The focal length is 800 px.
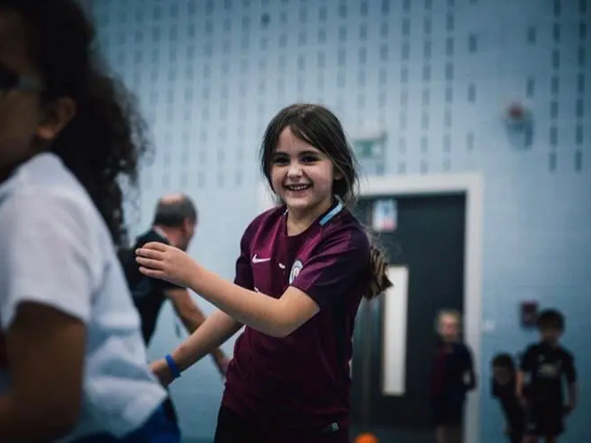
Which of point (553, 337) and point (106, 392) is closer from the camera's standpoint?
point (106, 392)

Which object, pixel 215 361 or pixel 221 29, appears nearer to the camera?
pixel 215 361

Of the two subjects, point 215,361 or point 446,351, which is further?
point 446,351

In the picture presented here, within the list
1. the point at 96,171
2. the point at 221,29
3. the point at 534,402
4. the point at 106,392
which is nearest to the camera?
the point at 106,392

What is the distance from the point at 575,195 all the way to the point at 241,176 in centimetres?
213

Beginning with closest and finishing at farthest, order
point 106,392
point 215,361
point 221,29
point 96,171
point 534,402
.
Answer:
point 106,392 < point 96,171 < point 215,361 < point 534,402 < point 221,29

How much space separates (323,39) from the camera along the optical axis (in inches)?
211

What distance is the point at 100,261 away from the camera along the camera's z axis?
63cm

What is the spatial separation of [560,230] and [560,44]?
1129 millimetres

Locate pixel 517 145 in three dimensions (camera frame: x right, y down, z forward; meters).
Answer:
(1.36, -0.46, 4.89)

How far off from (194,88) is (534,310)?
2.74 m

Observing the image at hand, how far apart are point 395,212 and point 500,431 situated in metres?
1.52

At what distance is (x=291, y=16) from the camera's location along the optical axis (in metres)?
5.43

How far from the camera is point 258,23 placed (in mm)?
5504

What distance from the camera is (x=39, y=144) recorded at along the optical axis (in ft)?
2.31

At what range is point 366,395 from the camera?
17.2 feet

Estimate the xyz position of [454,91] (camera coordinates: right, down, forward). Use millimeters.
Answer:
(1004, -820, 5048)

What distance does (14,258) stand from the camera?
573 millimetres

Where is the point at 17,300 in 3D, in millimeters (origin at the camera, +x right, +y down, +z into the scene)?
(-198, 56, 563)

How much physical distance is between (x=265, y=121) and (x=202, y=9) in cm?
96

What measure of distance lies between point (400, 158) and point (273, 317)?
4.01 metres

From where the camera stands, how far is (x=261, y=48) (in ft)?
18.0

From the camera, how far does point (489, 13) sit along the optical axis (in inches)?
197
